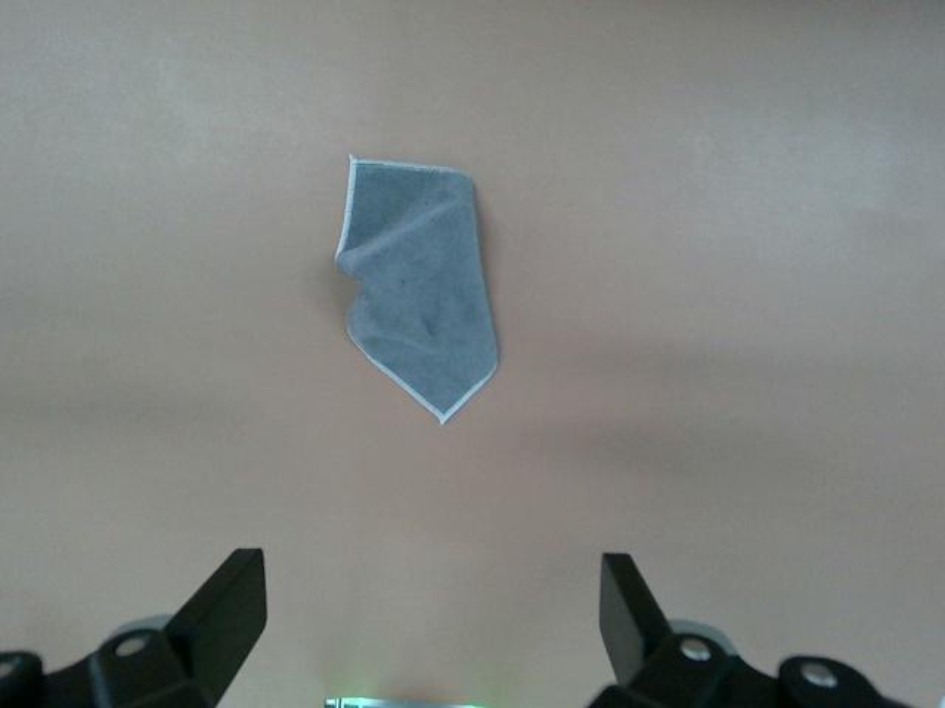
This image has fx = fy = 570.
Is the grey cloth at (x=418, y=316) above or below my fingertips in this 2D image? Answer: above
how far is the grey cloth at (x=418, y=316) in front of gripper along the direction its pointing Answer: 391 mm
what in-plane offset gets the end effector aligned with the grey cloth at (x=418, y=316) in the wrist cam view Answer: left 40 mm, then up 53 mm
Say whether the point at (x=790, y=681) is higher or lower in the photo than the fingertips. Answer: lower
